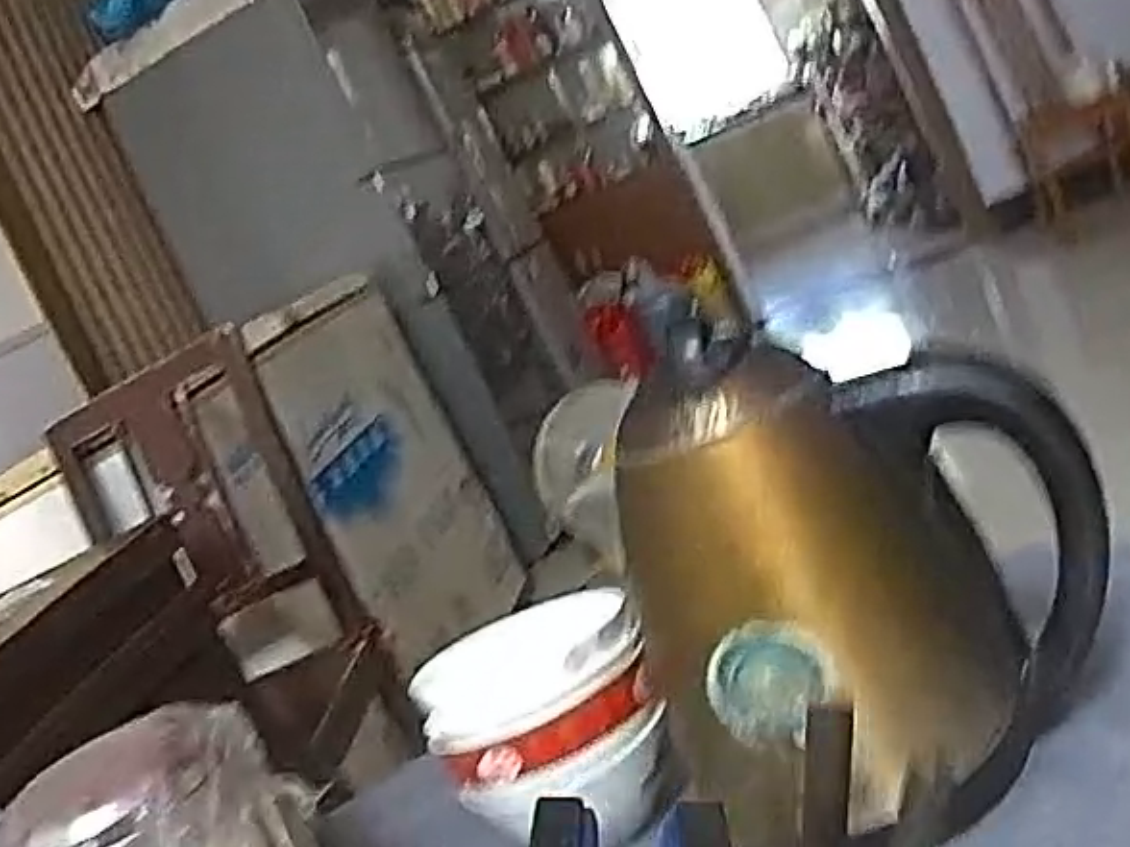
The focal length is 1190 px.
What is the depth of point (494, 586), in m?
2.760
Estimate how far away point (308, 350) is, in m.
2.274
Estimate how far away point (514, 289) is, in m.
3.606
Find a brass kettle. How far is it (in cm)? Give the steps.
Position in the image: (798, 546)
Endpoints: (642, 610), (1108, 517)
Size in pixels = √((1108 - 642)² + (610 - 517)²) = 475 px
Real size ≈ 19.8 cm
Distance = focal length · real size / size in pixels = 1190 · 19.8 / 475 = 49.6 cm
